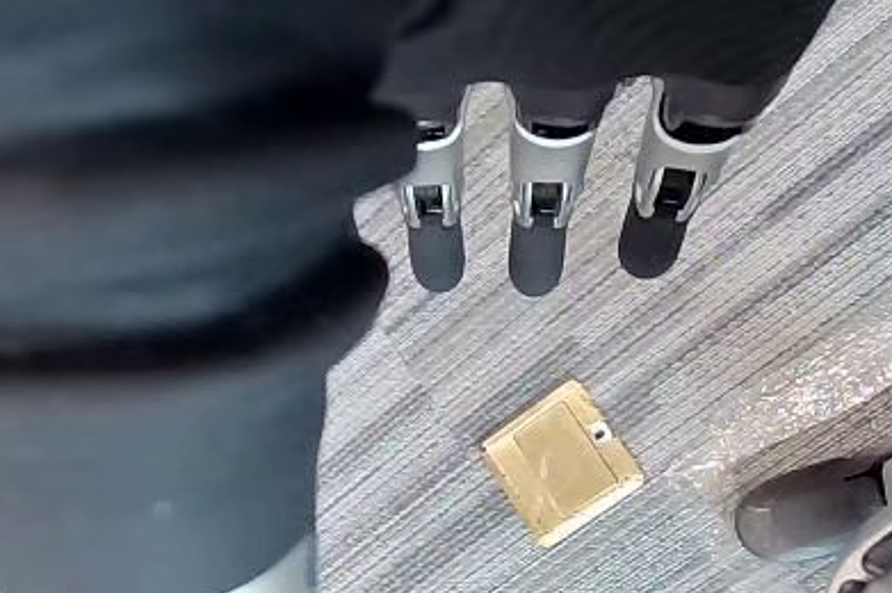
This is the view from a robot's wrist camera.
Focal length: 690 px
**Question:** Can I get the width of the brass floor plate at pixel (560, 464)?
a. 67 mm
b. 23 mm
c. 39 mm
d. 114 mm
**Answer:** d

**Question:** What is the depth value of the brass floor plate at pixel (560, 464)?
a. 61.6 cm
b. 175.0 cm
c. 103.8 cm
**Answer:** a

